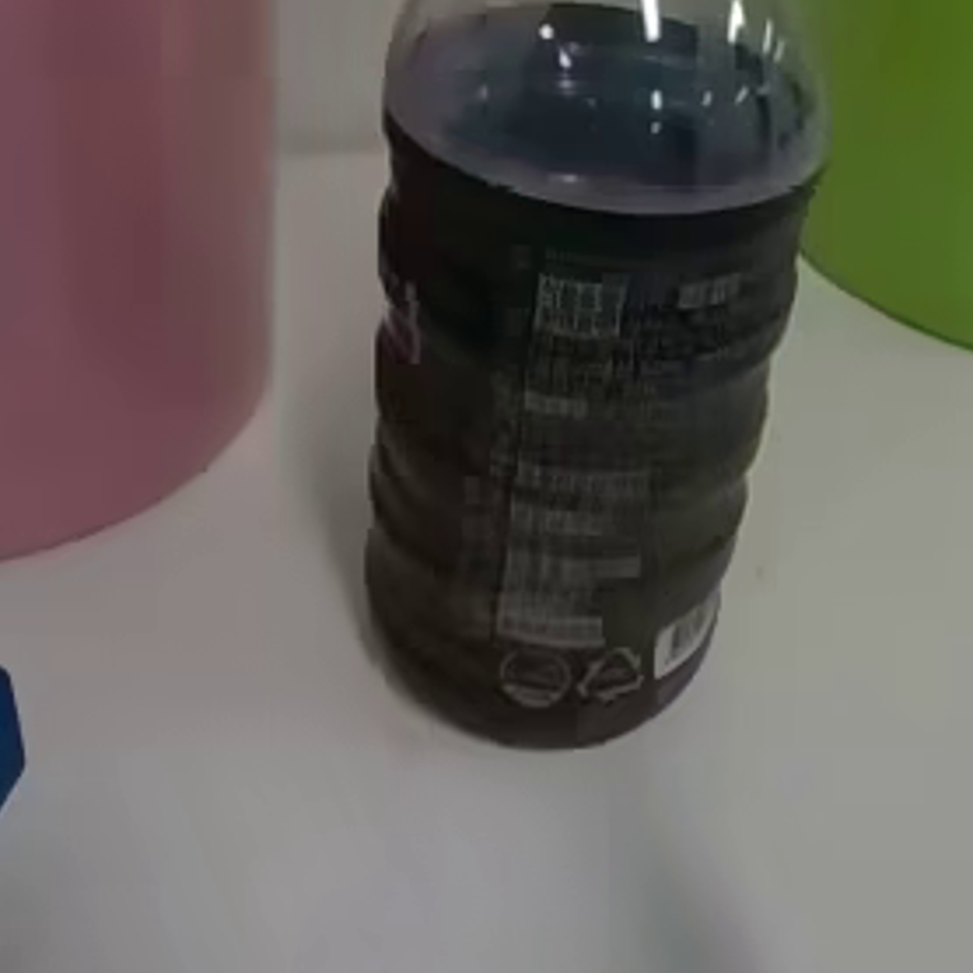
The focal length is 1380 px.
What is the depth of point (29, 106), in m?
0.23
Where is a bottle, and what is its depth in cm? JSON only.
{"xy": [603, 134], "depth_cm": 18.6}
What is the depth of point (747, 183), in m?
0.19
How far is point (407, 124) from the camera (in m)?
0.20
